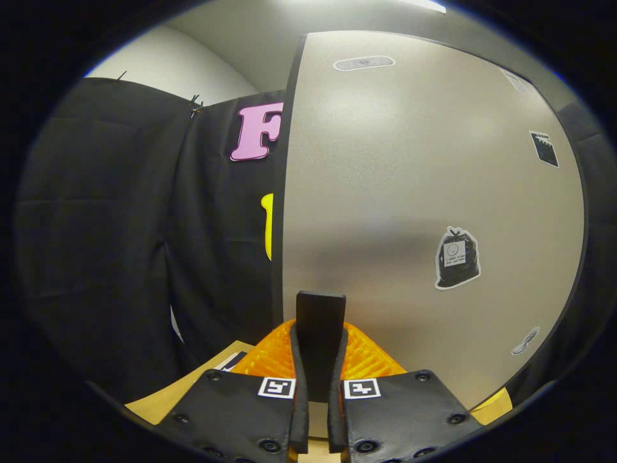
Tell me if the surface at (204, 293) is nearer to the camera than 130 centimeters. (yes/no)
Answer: Yes.
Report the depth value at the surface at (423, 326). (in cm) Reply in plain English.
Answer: The surface at (423, 326) sits 13.9 centimeters from the camera.
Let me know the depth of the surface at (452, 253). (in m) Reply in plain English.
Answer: The surface at (452, 253) is at a depth of 0.131 meters.
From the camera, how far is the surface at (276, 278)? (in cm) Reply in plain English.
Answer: The surface at (276, 278) appears at a camera distance of 16.6 centimeters.
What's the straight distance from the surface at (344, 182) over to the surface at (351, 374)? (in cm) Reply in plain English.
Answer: A straight line from the surface at (344, 182) to the surface at (351, 374) would be 13.9 centimeters long.
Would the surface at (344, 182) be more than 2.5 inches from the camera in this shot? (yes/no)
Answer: Yes.
